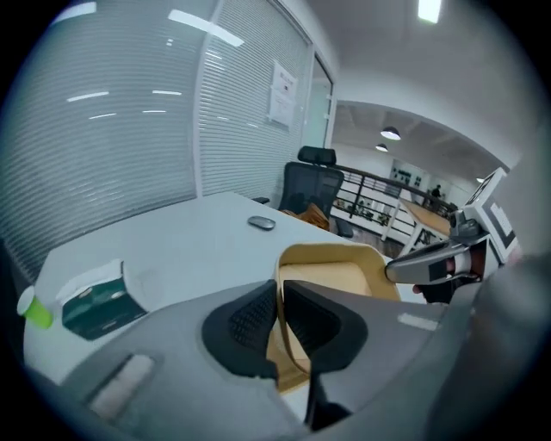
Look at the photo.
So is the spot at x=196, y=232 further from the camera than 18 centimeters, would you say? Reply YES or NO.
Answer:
YES
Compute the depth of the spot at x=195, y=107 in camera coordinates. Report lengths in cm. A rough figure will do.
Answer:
around 43 centimeters
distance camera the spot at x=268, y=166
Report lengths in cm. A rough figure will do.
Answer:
around 100 centimeters
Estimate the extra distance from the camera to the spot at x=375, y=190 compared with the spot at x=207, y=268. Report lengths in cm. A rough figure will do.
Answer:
around 200 centimeters
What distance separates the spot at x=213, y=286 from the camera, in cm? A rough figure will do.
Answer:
around 24 centimeters
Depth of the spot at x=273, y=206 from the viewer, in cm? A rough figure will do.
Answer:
around 126 centimeters
